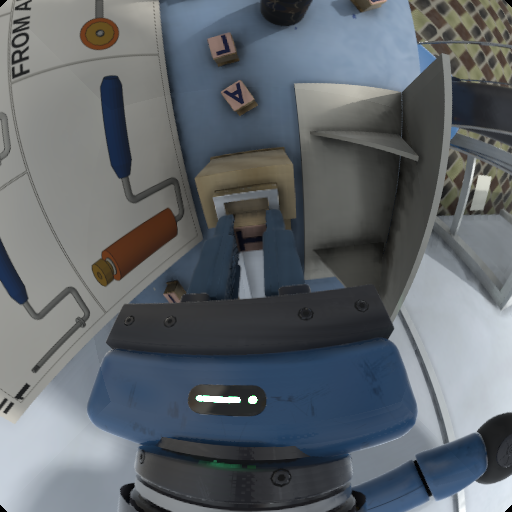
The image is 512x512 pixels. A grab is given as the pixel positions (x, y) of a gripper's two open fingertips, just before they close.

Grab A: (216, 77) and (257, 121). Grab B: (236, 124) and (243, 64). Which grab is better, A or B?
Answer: A

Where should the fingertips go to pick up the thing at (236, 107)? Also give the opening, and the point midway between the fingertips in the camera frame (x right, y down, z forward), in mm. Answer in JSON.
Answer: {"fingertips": [[219, 110], [259, 85]], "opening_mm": 43, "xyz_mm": [-15, -141, 155]}

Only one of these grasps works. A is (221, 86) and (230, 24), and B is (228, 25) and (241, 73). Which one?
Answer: B

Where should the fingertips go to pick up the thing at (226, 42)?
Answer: [[202, 59], [248, 45]]

